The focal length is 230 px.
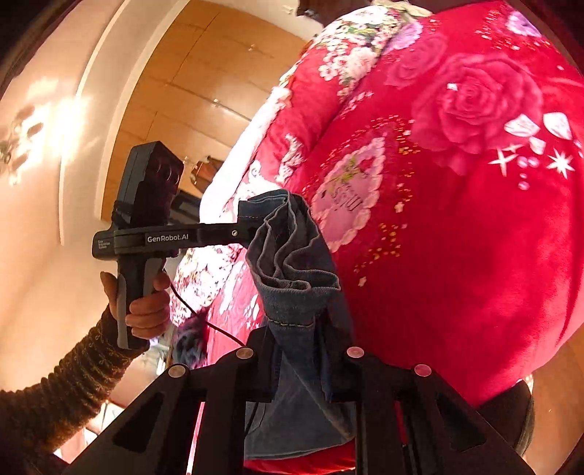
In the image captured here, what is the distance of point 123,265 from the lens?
0.448ft

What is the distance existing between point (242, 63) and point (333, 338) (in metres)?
3.235

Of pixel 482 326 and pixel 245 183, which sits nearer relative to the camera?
pixel 482 326

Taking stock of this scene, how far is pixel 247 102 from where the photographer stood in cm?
242.5

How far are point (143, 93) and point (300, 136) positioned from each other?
299.8cm

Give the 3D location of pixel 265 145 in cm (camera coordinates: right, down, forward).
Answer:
(-10.6, -37.0, 72.2)

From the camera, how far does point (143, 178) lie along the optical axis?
132mm

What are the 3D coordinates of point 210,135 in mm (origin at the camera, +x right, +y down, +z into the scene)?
(-1154, -1563, 2595)

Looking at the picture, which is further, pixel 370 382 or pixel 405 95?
pixel 405 95

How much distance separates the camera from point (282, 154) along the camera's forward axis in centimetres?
72.4

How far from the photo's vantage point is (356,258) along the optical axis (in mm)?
307

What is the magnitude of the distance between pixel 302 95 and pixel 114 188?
11.739 ft

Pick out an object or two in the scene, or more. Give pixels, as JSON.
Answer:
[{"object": "denim", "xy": [292, 263]}]

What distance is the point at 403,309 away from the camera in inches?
7.99

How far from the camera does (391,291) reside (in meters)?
0.229

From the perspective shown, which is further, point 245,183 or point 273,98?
point 245,183

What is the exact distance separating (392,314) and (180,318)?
1325mm

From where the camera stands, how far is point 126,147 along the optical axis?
2322 millimetres
